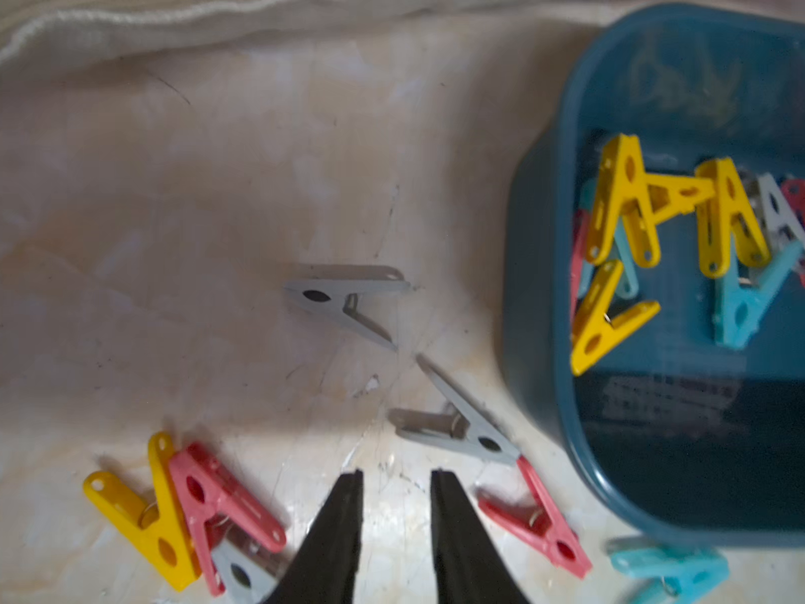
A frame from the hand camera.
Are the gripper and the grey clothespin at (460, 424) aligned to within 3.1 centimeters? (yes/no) No.
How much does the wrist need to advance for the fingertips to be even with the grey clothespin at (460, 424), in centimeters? Around 5.1 centimeters.
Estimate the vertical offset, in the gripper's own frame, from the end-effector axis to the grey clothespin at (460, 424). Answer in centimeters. Down: 2.9 centimeters.
